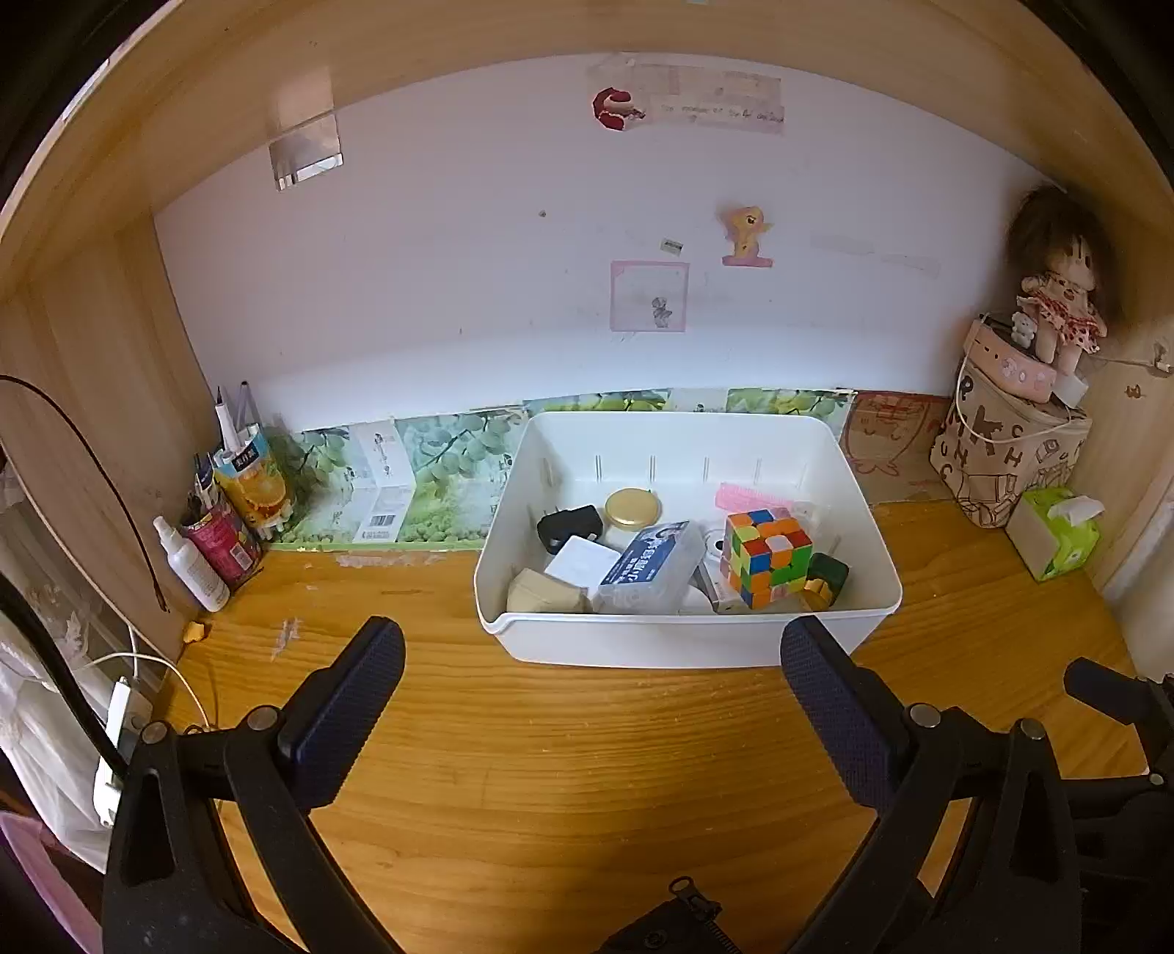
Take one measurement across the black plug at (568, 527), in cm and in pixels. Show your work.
Physical size ≈ 6.1 cm
Edges: (539, 538), (600, 517)
Size in the image = √((600 − 539)² + (538 − 517)²) = 65 px
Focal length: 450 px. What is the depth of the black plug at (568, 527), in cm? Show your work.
Distance = focal length × physical size / size in the image = 450 × 6.1 / 65 = 42.2 cm
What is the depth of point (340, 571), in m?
0.431
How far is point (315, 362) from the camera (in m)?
0.417
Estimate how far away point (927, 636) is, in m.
0.312
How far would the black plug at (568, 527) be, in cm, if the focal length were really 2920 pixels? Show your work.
Distance = focal length × physical size / size in the image = 2920 × 6.1 / 65 = 274.0 cm
